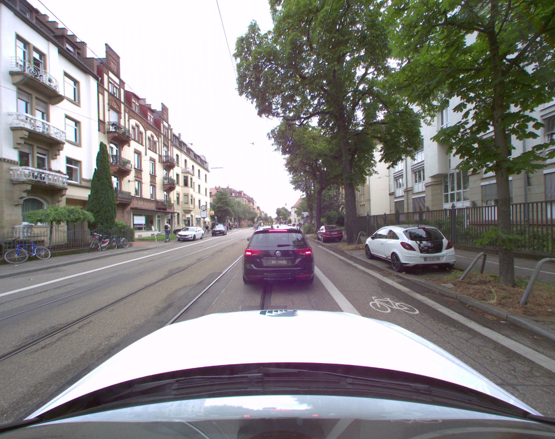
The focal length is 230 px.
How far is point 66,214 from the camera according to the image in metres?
13.2

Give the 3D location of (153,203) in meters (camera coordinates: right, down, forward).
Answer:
(-17.47, -2.19, 32.19)

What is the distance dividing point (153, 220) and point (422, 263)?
34.0m

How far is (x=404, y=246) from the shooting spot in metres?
7.17

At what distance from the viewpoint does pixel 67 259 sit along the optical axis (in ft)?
36.3

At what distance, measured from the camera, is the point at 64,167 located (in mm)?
18970

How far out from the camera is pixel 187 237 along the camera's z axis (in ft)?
77.8

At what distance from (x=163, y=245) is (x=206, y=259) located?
36.1 feet

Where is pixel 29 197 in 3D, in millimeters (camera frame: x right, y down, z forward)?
(-17302, -1490, 15908)

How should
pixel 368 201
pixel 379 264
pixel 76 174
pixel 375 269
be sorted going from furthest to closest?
1. pixel 368 201
2. pixel 76 174
3. pixel 379 264
4. pixel 375 269

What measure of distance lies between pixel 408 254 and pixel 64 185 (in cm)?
2314

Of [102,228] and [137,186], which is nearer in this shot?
[102,228]

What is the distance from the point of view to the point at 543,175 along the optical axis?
12735 mm

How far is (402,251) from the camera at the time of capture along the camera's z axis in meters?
7.17

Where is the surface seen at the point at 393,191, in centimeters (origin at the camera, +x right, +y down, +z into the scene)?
(1448, -336, 2891)

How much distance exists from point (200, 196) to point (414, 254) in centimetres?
5123

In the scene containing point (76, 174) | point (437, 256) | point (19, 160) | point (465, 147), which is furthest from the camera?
point (76, 174)

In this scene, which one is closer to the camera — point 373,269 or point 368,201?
point 373,269

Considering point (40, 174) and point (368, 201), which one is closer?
point (40, 174)

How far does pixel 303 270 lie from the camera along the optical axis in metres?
5.08

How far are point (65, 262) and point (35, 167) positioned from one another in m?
11.3

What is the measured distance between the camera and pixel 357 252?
38.7ft

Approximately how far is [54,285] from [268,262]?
19.7 feet
